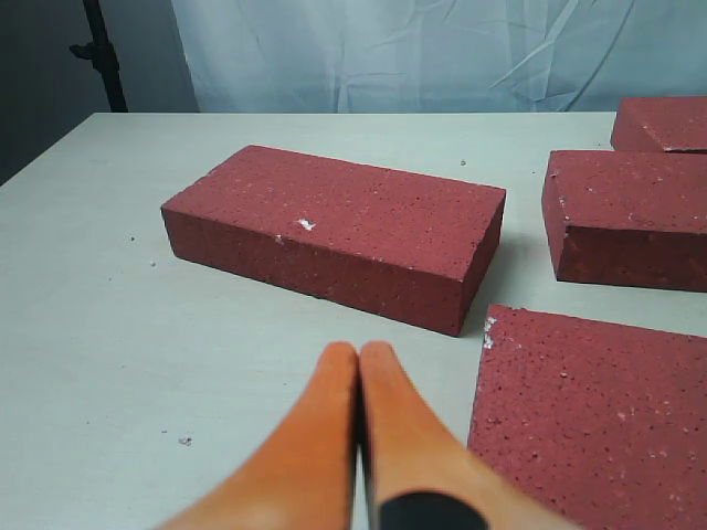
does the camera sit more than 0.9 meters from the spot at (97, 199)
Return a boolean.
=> false
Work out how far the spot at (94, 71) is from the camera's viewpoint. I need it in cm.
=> I'd estimate 75.5 centimeters.
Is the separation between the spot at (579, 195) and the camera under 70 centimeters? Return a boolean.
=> true
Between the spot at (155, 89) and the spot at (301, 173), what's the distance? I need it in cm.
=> About 39.6 centimeters.
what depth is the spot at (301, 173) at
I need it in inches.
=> The spot at (301, 173) sits about 17.9 inches away.
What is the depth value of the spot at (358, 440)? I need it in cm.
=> Roughly 10.0 centimeters from the viewpoint.
